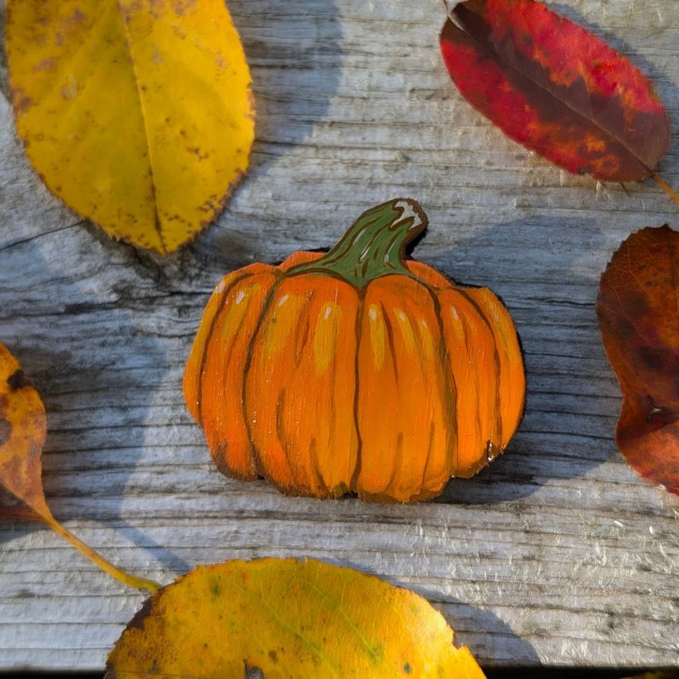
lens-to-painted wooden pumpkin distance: 6.5 inches.
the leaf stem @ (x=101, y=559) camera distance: 7.0 inches.
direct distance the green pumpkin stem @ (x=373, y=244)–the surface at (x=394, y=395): 0.9 inches.
